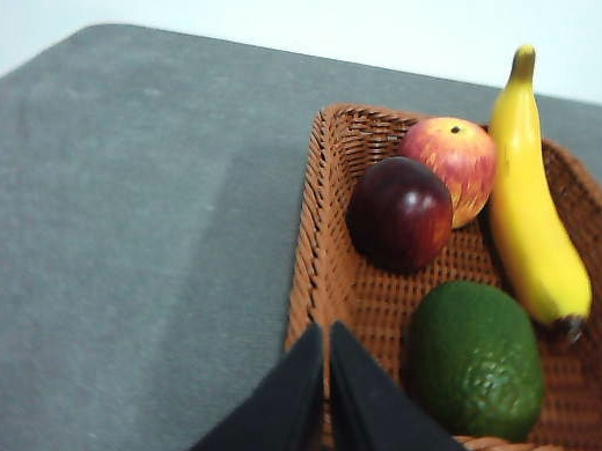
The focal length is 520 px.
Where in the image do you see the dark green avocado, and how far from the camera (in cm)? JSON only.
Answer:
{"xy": [475, 361], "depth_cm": 20.9}

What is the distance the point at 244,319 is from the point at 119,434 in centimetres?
8.4

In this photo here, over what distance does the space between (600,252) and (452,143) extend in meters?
0.111

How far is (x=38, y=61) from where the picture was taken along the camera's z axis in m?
0.537

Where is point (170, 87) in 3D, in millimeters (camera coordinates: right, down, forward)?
(-130, -139, 532)

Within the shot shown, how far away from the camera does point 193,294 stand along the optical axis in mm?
296

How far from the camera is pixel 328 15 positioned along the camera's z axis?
0.660 metres

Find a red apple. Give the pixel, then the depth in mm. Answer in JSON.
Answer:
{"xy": [452, 160], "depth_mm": 332}

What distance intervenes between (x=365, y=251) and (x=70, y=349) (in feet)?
0.542

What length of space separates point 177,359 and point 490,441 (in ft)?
0.484

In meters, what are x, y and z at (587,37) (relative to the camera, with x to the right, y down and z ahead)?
(0.372, -0.244, 0.663)

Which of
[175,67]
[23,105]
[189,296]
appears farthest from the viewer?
[175,67]

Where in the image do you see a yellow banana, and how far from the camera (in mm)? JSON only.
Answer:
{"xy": [533, 213], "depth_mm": 326}

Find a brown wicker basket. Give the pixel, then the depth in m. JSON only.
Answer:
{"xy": [318, 235], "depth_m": 0.254}

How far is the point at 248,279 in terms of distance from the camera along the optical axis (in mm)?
312

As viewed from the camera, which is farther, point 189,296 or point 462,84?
point 462,84

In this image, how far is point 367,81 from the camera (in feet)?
2.119

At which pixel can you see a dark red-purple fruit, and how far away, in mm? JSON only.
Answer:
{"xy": [399, 213], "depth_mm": 293}

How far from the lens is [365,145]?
1.338 feet

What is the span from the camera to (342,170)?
1.245 feet

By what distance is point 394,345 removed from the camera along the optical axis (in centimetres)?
27.4

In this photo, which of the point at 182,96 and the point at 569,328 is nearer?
the point at 569,328
